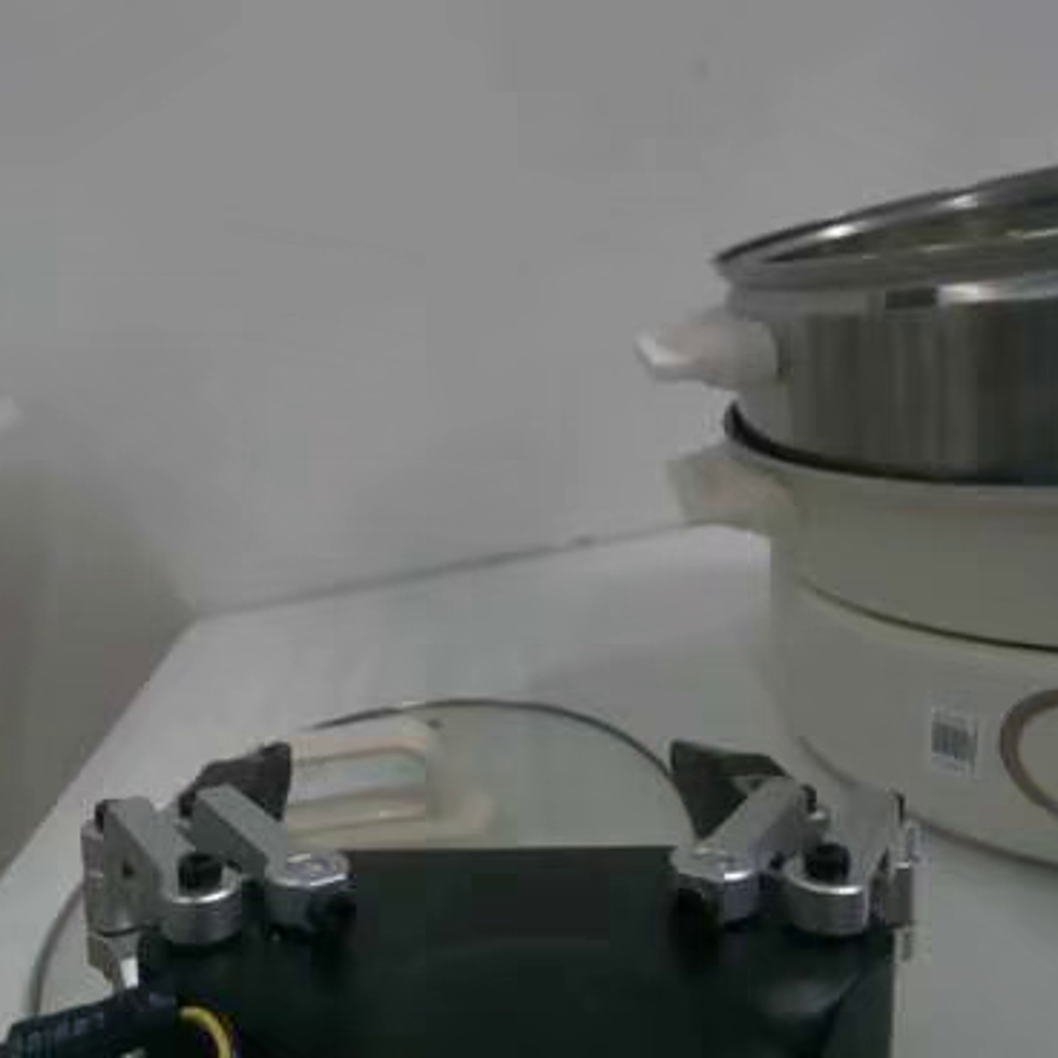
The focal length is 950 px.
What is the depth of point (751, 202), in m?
0.67
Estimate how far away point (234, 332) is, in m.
0.73
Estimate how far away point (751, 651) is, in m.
0.53
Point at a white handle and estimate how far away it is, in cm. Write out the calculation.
Position in the image: (717, 352)
Edges: (636, 349), (774, 349)
Size in the image = 774 − 636 = 138 px
Physical size ≈ 5.6 cm
Depth = focal length × physical size ÷ size in the image = 950 × 5.6 ÷ 138 = 38.6 cm
